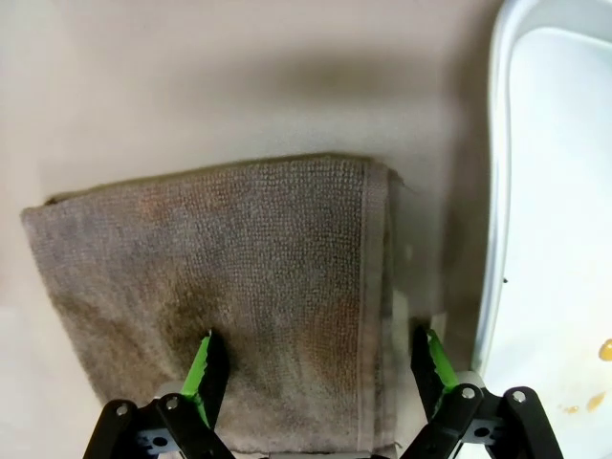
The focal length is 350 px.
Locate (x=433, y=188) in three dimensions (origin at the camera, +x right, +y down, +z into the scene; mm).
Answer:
(46, -18, 113)

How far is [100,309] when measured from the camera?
15.3cm

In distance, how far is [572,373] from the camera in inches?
5.13

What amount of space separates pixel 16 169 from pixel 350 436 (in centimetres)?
23.0

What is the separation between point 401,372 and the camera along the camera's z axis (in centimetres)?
14.0

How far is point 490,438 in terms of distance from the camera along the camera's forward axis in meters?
0.081

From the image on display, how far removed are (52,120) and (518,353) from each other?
0.810ft

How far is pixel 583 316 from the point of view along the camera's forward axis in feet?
0.396

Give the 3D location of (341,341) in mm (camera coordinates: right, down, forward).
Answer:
(17, 40, 134)

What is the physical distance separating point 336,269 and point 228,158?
0.186 ft

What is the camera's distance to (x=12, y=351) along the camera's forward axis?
0.215 metres

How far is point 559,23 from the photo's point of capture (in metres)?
0.084

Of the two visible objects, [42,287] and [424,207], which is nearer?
[424,207]

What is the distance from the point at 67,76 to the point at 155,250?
9.4cm

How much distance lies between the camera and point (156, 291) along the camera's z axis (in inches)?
5.60

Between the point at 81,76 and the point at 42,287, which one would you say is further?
the point at 42,287
